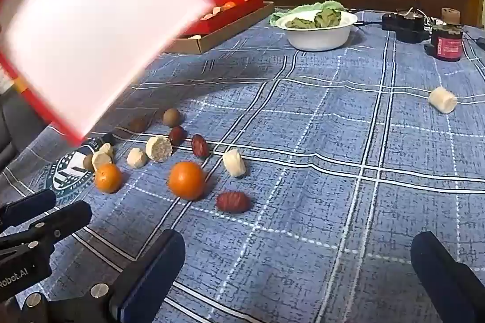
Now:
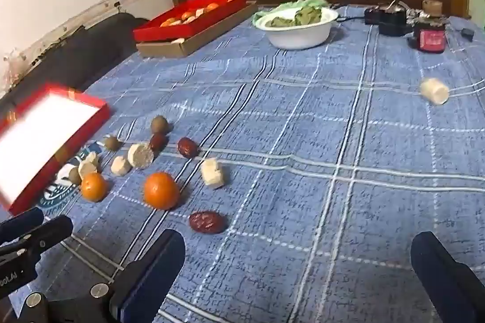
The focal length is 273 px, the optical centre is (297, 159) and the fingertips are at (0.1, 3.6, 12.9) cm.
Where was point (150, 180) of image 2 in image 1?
[175, 169]
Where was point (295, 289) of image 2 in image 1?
[323, 286]
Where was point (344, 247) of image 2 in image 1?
[371, 245]
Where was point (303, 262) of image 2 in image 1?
[331, 260]
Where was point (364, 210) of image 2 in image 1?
[389, 209]
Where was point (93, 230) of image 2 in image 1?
[107, 223]
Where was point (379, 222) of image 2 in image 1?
[404, 221]
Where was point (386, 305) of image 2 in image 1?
[414, 303]
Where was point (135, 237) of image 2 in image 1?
[153, 231]
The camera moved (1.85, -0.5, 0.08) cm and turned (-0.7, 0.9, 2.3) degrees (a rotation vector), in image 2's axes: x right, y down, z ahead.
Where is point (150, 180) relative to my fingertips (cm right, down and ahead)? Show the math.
Same point in image 1: (175, 169)
Lens distortion: too large to triangulate
Depth by eye ~ 21.4 cm
Right of the camera ~ -12.9 cm
Down from the camera ~ 1.8 cm
From the fingertips = (right, down, depth) - fingertips = (-12.9, 1.8, 21.4) - (0.1, 3.6, 12.9) = (-13.0, -1.8, 8.5) cm
If I closed now, would that point be between the fingertips? no
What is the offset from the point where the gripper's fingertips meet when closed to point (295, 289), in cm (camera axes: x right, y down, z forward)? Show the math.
Same point in image 1: (323, 286)
Lens distortion: too large to triangulate
Depth by eye ~ 15.9 cm
Right of the camera ~ -0.1 cm
Down from the camera ~ 8.2 cm
From the fingertips = (right, down, depth) - fingertips = (-0.1, 8.2, 15.9) - (0.1, 3.6, 12.9) = (-0.2, 4.6, 3.0) cm
If I closed now, would that point be between the fingertips? no
